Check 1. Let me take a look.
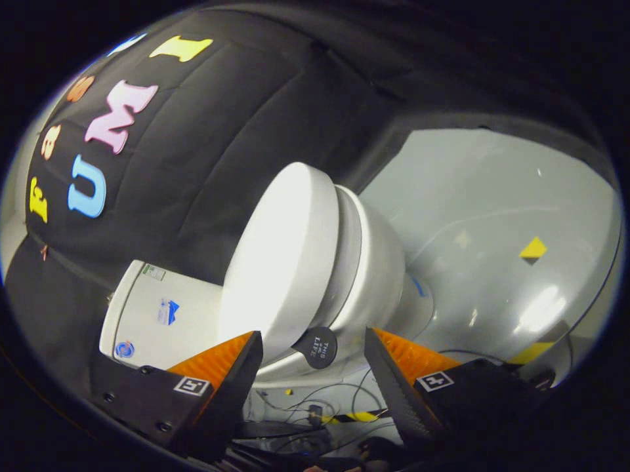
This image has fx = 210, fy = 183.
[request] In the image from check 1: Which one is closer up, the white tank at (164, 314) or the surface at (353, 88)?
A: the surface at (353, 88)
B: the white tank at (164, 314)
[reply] B
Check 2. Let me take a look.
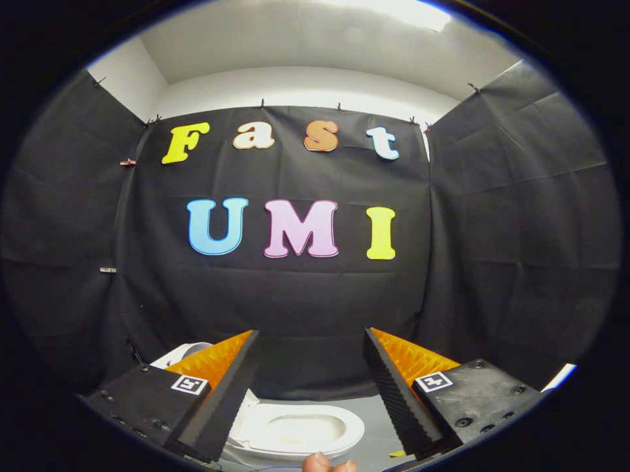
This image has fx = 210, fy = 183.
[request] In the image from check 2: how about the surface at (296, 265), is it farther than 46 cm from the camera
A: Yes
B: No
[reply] A
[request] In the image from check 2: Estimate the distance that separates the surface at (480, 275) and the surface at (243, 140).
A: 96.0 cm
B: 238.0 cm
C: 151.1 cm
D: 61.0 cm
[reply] C
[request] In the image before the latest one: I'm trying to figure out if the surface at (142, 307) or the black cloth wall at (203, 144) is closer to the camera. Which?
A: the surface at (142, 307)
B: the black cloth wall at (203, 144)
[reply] A
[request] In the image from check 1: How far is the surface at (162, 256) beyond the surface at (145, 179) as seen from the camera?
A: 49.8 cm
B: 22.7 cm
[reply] B
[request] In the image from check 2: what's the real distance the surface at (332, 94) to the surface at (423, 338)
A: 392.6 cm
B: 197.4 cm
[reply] B
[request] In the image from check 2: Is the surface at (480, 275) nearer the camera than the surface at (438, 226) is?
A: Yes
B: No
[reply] A
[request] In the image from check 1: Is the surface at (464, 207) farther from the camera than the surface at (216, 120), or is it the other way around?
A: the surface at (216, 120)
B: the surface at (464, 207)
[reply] A
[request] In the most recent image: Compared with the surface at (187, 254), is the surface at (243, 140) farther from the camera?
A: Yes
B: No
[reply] A
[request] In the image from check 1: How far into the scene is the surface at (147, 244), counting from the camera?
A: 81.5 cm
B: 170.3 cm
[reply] A
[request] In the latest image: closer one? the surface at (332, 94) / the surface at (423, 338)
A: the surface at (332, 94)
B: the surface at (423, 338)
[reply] B
